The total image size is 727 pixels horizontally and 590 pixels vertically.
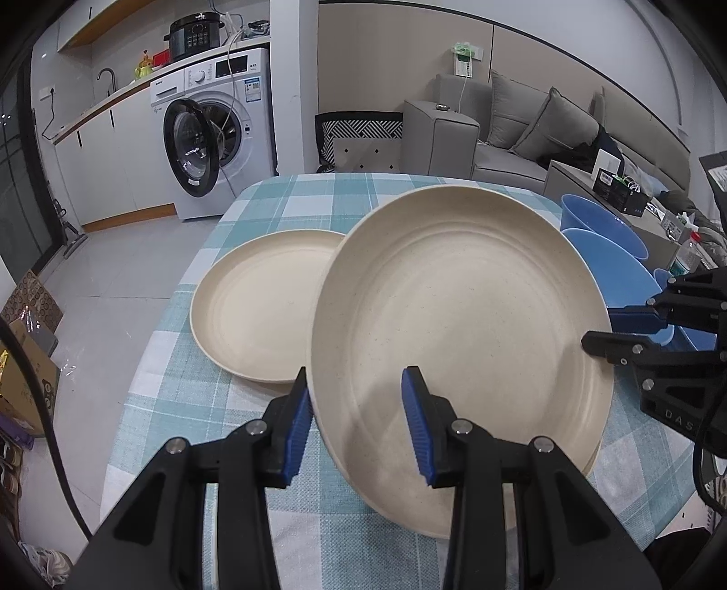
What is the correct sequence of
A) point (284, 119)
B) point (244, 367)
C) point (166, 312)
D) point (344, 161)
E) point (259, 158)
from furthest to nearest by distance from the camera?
point (344, 161), point (259, 158), point (284, 119), point (166, 312), point (244, 367)

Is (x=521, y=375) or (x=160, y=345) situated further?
(x=160, y=345)

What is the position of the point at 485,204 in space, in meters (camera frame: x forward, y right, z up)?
(0.162, 0.082, 0.064)

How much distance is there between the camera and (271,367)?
222 millimetres

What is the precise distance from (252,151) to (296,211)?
952 mm

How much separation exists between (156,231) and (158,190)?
257 mm

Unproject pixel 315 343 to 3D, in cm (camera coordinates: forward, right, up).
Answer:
(11.7, -2.0, -1.8)

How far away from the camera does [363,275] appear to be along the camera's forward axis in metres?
0.15

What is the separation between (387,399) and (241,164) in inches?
52.75

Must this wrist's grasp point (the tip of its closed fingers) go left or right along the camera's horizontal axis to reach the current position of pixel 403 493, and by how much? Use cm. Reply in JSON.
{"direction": "right", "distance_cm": 1.9}

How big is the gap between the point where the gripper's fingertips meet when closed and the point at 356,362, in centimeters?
0.7

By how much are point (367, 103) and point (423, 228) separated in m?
1.69

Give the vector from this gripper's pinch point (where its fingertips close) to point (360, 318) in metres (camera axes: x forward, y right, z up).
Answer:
(0.013, -0.001, 0.026)

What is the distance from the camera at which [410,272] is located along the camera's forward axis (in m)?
0.16

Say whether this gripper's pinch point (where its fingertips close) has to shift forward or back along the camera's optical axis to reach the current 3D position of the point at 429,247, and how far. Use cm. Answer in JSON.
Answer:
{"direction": "forward", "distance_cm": 3.4}

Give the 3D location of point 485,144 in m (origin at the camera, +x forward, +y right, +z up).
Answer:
(1.240, 0.679, 0.865)

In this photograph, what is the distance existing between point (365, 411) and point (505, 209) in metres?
0.15

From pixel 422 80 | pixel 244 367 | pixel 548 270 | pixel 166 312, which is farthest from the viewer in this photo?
pixel 422 80

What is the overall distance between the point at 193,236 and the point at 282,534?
1.44 metres

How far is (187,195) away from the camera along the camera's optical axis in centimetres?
119.5

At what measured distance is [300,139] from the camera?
1.09 meters

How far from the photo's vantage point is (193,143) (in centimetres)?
96.7

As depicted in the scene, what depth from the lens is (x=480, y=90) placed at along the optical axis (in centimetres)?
114.1

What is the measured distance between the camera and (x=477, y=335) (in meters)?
0.15

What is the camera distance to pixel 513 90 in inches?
39.55

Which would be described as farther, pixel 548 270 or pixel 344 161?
pixel 344 161

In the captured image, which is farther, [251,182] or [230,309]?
[251,182]
